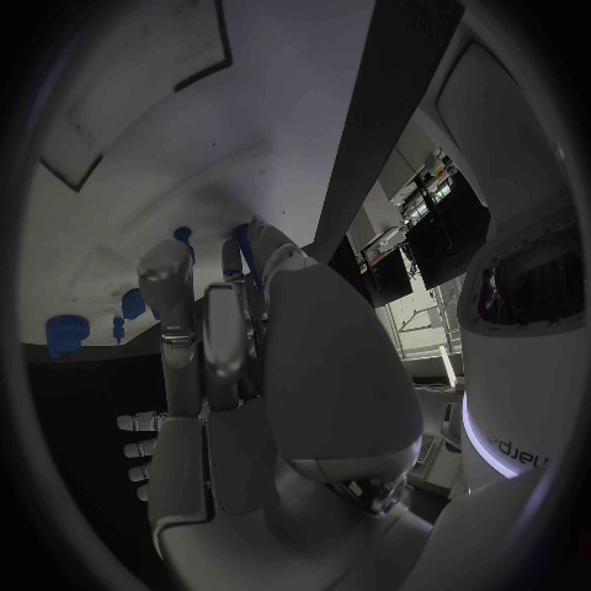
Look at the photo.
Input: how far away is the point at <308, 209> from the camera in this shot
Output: Approx. 0.162 metres
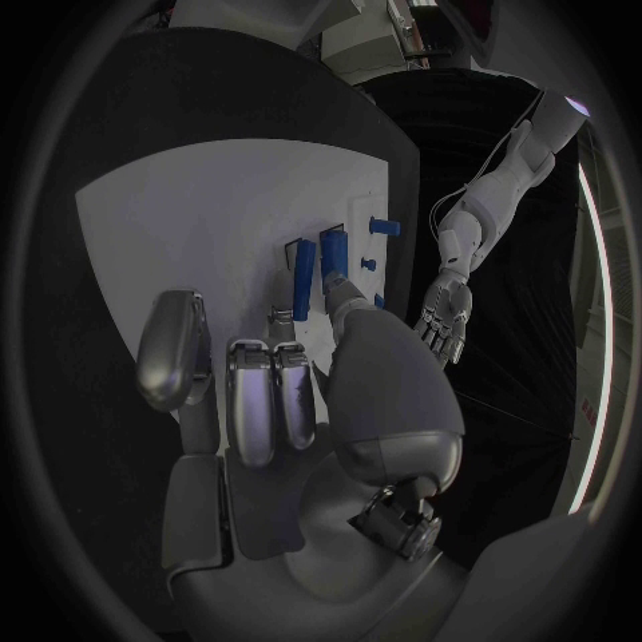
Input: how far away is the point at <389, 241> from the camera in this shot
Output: Approx. 0.355 metres
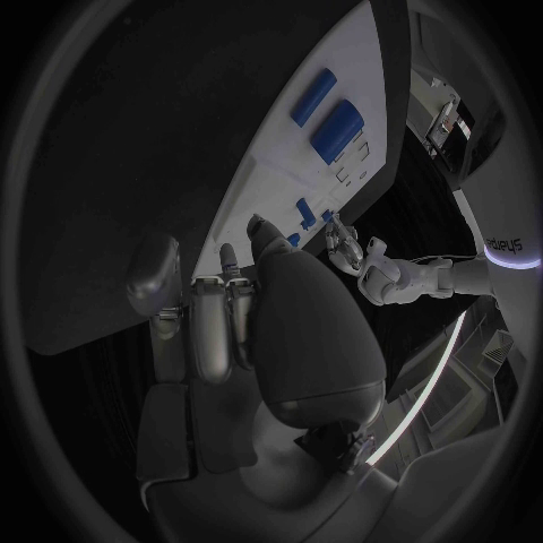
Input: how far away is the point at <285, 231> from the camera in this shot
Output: Approx. 0.318 metres
